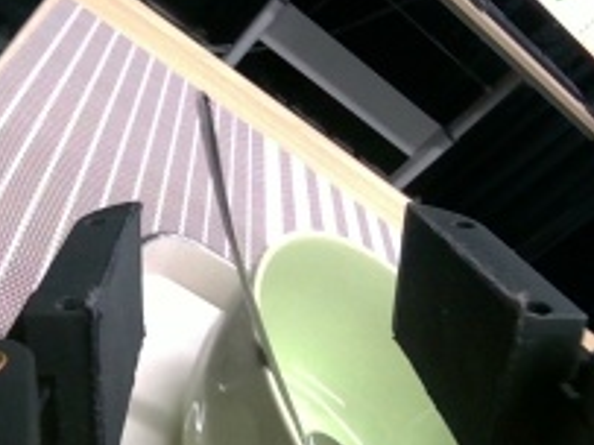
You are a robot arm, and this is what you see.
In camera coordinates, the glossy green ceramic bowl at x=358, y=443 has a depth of 24 centimetres.
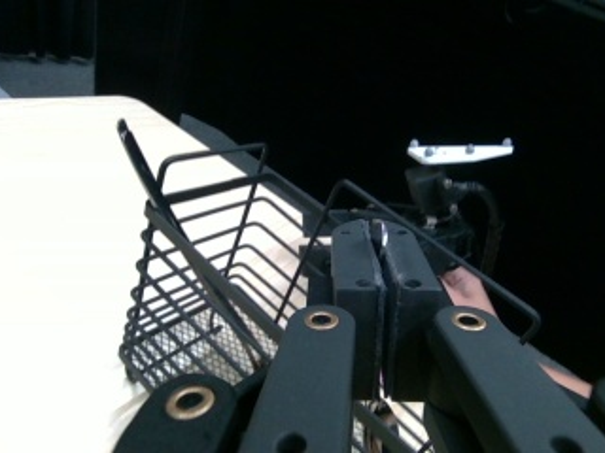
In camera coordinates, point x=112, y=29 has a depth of 136 centimetres.
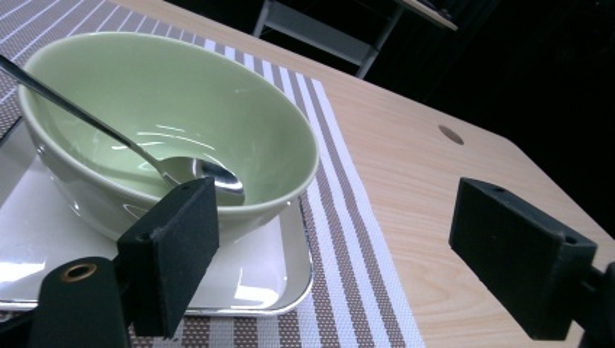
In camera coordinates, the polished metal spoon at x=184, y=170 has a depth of 17 centimetres.
